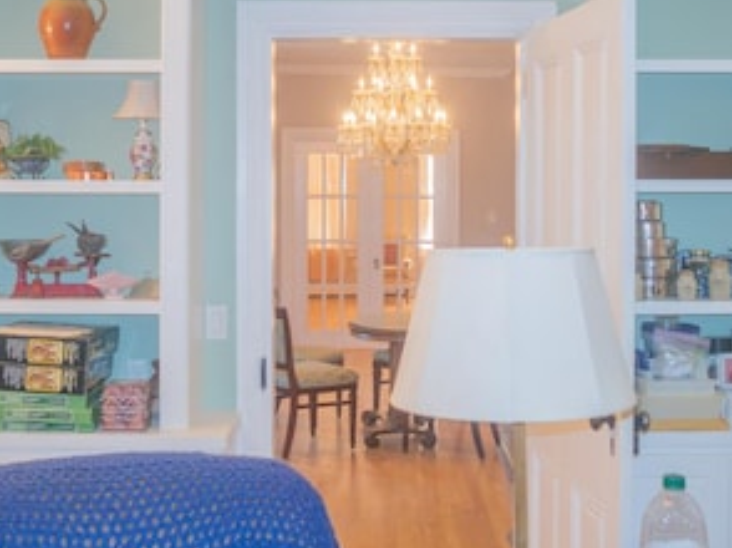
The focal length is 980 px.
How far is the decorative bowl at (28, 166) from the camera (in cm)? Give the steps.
Edges: (5, 166), (50, 166)
Real size ≈ 13.8 cm
Size in the image = 50 - 5 = 45 px
Depth = focal length * real size / size in the image = 980 * 13.8 / 45 = 300.5 cm
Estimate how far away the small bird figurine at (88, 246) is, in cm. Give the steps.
Edges: (82, 220), (96, 277)
Real size ≈ 18.4 cm
Size in the image = sqrt((96 - 82)^2 + (277 - 220)^2) = 59 px
Depth = focal length * real size / size in the image = 980 * 18.4 / 59 = 305.6 cm
